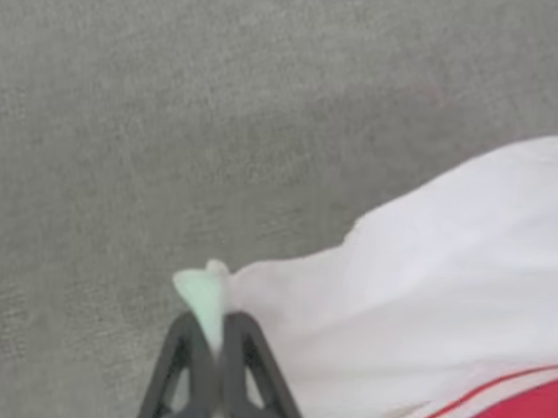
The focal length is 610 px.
Depth reading at pixel x=0, y=64? Report lengths in mm. 236 millimetres.
What is the depth value of pixel x=79, y=26? Report lengths in mm. 239 millimetres.
How far into the scene is pixel x=178, y=241, counting from the camera? Report lengths in mm. 226 millimetres.
If I'm looking through this camera, how far away is pixel x=194, y=108? Report lengths in mm. 234 millimetres.
Give me the range from the camera to pixel x=144, y=94. Report lengths in mm. 234 millimetres.
Estimate how far from the lens pixel x=21, y=51 is. Report lengths in mm. 237 millimetres.
Distance of pixel x=77, y=287 from the lens? Report lengths in mm. 224 millimetres.
how far apart pixel x=77, y=287 and pixel x=21, y=51
Report lengths in mm. 98 millimetres.
